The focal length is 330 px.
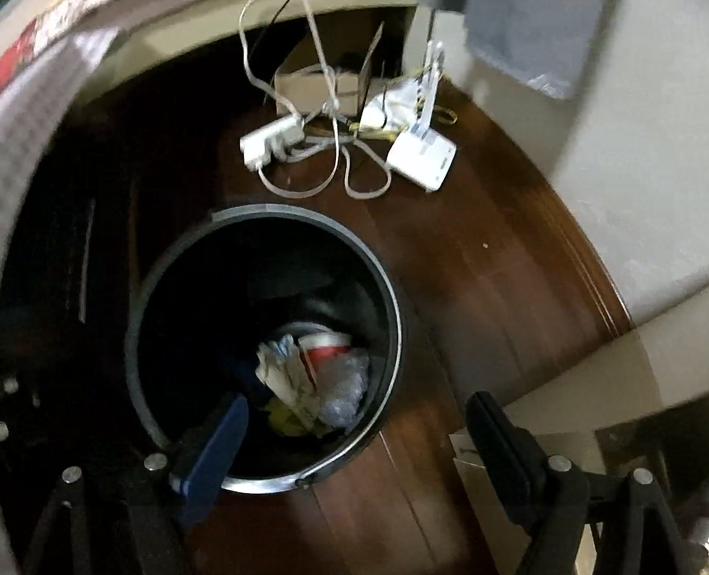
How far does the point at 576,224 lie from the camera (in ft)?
1.580

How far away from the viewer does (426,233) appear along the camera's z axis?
55.4 centimetres

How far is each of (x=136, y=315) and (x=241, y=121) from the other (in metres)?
0.638

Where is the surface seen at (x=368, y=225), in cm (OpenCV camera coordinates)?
(2.4, -10.8, 56.1)

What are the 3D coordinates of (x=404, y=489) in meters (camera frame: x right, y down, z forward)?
(0.071, 0.283, 0.389)

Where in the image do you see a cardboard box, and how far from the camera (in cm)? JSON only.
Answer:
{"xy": [321, 84], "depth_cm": 61.0}

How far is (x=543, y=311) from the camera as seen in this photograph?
49.1 centimetres

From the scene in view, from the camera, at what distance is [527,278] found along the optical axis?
51.7cm

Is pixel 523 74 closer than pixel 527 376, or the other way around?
pixel 523 74

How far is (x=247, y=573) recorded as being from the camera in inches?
13.02

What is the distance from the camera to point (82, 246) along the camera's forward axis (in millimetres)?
440

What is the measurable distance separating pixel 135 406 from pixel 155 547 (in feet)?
0.742

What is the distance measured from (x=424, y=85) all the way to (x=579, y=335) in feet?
1.846

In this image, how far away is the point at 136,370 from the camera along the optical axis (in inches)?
8.83

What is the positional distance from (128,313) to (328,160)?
469 millimetres

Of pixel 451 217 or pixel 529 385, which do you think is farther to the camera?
pixel 451 217

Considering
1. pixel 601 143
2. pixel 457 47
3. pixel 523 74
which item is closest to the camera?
pixel 523 74

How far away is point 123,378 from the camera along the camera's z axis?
0.362m
